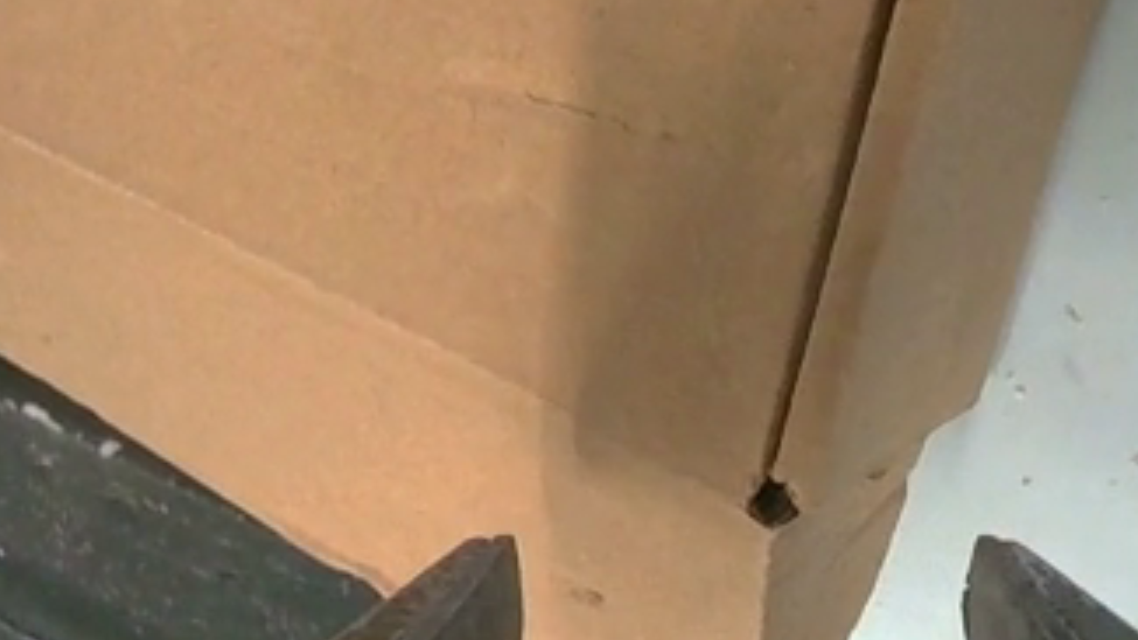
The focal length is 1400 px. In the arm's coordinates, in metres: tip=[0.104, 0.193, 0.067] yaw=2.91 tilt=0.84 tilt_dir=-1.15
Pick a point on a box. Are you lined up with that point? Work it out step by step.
Box: pixel (386, 22)
Where the gripper would land if lowered straight down: (780, 535)
Offset right in the image ≈ -0.049 m
Offset up in the image ≈ 0.056 m
Image right, in the arm's axes = (cos(yaw), sin(yaw)) = (cos(2.91), sin(2.91)) = (-0.973, 0.230)
Image up, in the arm's axes = (-sin(yaw), cos(yaw)) = (-0.230, -0.973)
Move = offset right × image right + offset up × image up = -0.049 × (-0.973, 0.230) + 0.056 × (-0.230, -0.973) = (0.035, -0.066) m
Goal = tip + move = (0.104, 0.193) + (0.035, -0.066) = (0.139, 0.127) m
Length of the move = √(0.035² + (-0.066)²) = 0.075 m
Lined up (within 0.02 m)? 0.075 ≥ 0.02, so no
